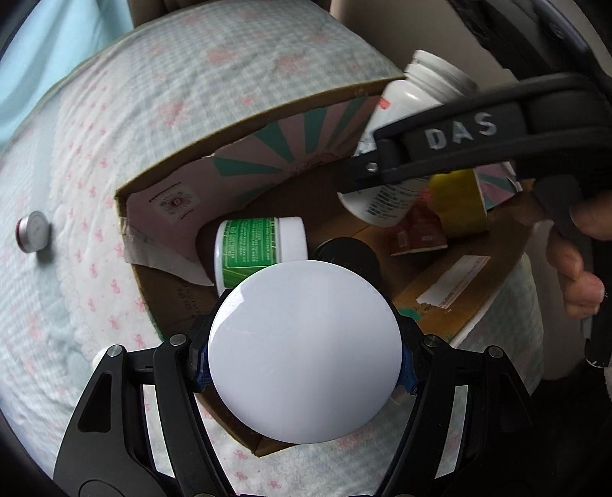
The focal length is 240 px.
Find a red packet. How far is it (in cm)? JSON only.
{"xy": [417, 229], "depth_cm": 18.5}
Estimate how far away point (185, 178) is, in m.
0.132
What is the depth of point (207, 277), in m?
0.175
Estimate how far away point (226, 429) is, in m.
0.087
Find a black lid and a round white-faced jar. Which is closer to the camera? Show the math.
Black lid: at (346, 252), depth: about 16.6 cm
Round white-faced jar: at (306, 350), depth: about 7.0 cm
Compare the depths: 7.0 < 16.6
Closer to the camera: round white-faced jar
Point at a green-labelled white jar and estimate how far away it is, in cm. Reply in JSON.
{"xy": [260, 248], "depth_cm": 13.6}
